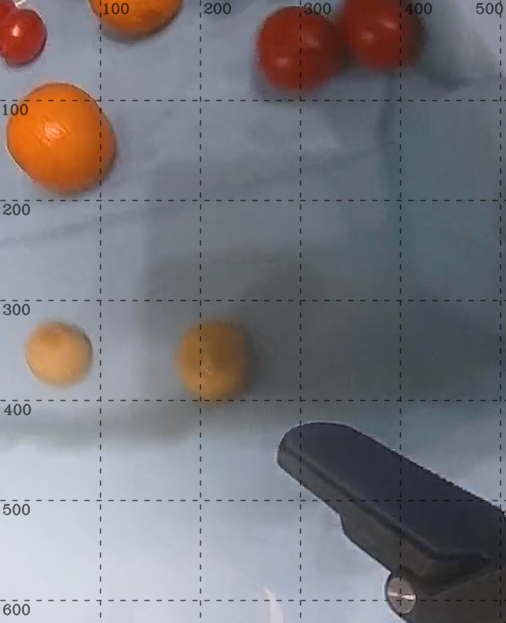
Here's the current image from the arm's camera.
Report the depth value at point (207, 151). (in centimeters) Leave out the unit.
20.7

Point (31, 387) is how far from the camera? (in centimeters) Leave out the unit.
23.0

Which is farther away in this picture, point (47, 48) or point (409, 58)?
point (47, 48)

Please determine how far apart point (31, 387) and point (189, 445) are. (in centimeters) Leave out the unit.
9.8

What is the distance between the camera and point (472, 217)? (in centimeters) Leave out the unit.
14.4

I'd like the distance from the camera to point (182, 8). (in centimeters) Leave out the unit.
21.3

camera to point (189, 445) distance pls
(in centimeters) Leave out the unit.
17.1

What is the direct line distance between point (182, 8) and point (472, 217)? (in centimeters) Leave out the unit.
15.7

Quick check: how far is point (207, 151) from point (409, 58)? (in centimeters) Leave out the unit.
8.6

